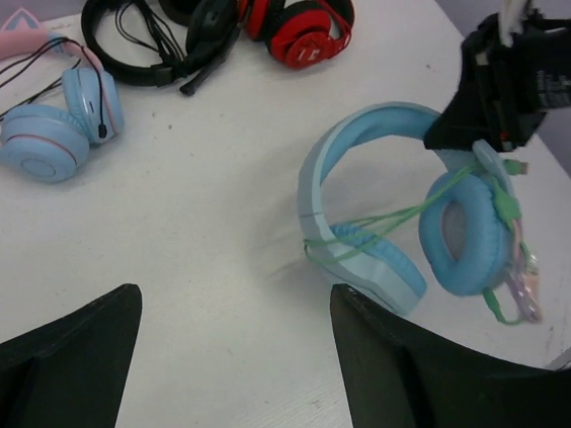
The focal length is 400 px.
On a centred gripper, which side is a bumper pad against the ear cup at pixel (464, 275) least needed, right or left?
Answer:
left
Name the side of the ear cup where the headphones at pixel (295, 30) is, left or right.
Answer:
left
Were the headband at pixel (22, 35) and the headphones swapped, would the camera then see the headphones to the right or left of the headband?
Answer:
left
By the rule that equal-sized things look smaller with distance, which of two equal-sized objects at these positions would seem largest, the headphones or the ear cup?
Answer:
the ear cup
